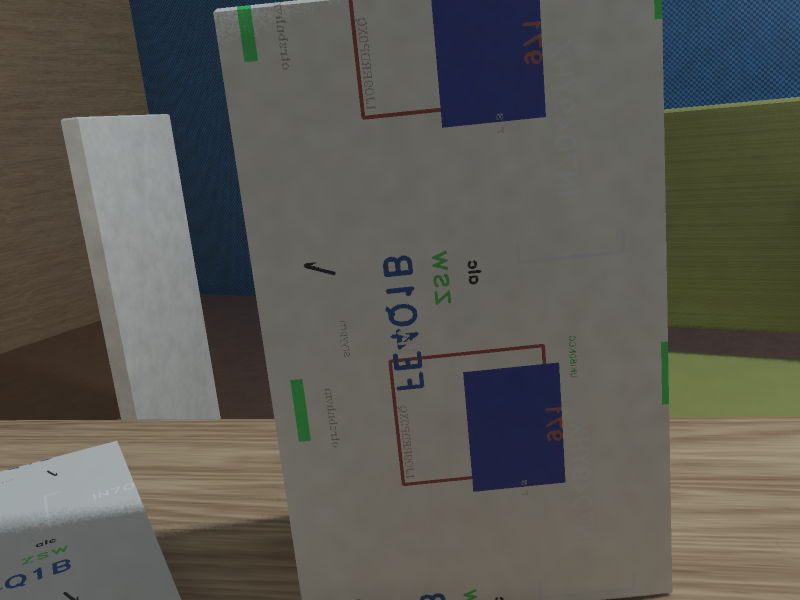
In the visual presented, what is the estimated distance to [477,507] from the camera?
0.640 ft

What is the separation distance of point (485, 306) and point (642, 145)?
0.172ft

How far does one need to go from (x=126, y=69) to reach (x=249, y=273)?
4.231 ft

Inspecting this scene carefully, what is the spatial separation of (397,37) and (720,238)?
1094 millimetres

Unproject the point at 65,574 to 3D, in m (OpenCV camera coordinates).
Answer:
(-0.100, 0.082, 0.223)

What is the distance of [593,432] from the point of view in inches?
7.51

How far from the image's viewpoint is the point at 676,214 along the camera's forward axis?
116.7cm

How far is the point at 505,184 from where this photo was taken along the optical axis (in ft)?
0.576

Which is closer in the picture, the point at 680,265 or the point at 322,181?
the point at 322,181

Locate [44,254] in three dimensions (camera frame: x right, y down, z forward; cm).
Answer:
(-174.9, -22.4, 368.5)

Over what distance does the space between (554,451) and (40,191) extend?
3.943 metres

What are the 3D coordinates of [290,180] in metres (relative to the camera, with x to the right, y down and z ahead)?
(-0.025, -0.028, 0.174)

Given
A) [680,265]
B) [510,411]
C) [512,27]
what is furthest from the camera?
[680,265]

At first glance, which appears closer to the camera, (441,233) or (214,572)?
(441,233)

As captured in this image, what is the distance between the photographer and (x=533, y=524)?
196 millimetres

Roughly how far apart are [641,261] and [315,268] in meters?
0.078

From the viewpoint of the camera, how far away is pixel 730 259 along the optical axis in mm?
1145

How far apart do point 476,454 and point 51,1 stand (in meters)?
4.173

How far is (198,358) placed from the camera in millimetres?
2223

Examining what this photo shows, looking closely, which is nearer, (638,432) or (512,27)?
(512,27)

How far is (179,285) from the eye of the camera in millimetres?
2137

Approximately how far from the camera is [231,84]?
0.169 meters

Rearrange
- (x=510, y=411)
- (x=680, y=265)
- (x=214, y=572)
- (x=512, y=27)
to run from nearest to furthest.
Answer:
(x=512, y=27) → (x=510, y=411) → (x=214, y=572) → (x=680, y=265)
